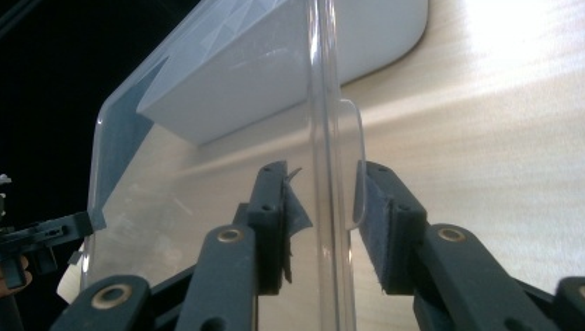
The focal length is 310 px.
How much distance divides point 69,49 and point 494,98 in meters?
1.686

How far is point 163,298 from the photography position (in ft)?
0.205

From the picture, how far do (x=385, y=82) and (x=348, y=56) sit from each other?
3.2cm

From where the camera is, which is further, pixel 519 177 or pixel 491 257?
pixel 519 177

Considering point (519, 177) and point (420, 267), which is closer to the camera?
point (420, 267)

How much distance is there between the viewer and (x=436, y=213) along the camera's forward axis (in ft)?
0.474

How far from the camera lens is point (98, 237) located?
304mm

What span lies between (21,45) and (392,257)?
1.712 meters

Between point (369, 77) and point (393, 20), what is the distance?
0.156 ft

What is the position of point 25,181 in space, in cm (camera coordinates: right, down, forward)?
(-113.4, 6.9, 129.4)

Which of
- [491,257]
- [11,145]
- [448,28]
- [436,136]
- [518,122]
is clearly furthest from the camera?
[11,145]

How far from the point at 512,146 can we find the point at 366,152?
77mm

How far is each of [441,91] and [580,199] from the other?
89 mm

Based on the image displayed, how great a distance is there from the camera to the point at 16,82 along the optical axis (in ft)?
4.095

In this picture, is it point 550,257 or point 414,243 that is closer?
point 414,243

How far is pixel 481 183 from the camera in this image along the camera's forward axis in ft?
0.455

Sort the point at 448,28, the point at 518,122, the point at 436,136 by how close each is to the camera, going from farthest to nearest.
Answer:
the point at 448,28
the point at 436,136
the point at 518,122

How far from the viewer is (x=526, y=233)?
11.8 cm

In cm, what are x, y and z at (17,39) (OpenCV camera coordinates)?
(-111.7, -51.1, 123.9)

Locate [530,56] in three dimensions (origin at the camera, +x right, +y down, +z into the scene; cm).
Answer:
(12.2, -5.6, 15.4)

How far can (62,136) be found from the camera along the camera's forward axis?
1.347 metres

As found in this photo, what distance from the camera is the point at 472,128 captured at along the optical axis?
6.10 inches

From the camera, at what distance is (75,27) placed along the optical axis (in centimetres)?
135.3
